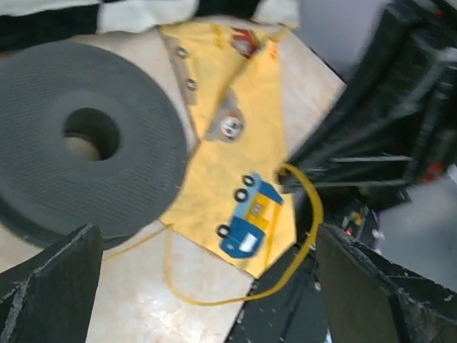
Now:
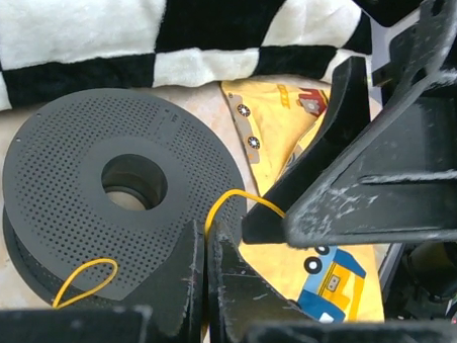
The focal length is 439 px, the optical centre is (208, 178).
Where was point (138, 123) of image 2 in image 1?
[90, 78]
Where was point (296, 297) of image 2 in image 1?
[228, 223]
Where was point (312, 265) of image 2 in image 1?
[241, 195]
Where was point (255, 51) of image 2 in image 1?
out of view
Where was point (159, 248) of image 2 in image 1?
[118, 192]
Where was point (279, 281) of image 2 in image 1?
[214, 209]
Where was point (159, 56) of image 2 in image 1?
[105, 6]
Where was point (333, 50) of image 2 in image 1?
out of view
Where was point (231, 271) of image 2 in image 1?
on the gripper
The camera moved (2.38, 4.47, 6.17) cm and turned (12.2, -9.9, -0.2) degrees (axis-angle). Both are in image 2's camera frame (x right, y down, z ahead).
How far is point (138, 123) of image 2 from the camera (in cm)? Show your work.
Match in image 1: (90, 78)
Lens distortion: small
With the camera's turn undone = (90, 78) rotated by (-12.2, 9.9, 0.2) degrees = (171, 175)
Parallax in y = 175 - 123 = 52 px
Pixels from centre = 175 - 178 = -3 px
Depth = (focal length · move down - pixels from centre · move ahead) / parallax = (439 · 4.47 - (-3) · 6.17) / 52 = (1962.33 - (-18.51)) / 52 = 1980.84 / 52 = 38.1 cm
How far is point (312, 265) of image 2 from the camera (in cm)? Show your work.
Match in image 1: (241, 195)
Lens distortion: small
With the camera's turn undone = (241, 195) rotated by (-12.2, 9.9, 0.2) degrees = (322, 293)
Parallax in y = 293 - 265 = 28 px
Pixels from centre = 293 - 178 = 115 px
Depth = (focal length · move down - pixels from centre · move ahead) / parallax = (439 · 4.47 - 115 · 6.17) / 28 = (1962.33 - 709.55) / 28 = 1252.78 / 28 = 44.7 cm
